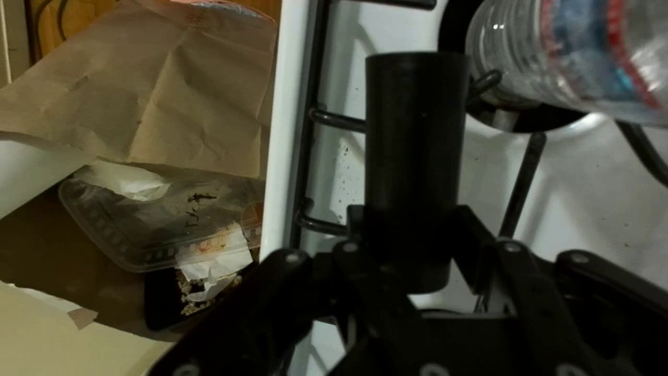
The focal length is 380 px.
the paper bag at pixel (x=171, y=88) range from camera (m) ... 0.378
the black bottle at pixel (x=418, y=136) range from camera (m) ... 0.133
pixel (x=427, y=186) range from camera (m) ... 0.139
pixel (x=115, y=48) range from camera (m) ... 0.404
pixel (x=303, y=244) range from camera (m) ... 0.257
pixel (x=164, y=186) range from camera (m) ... 0.406
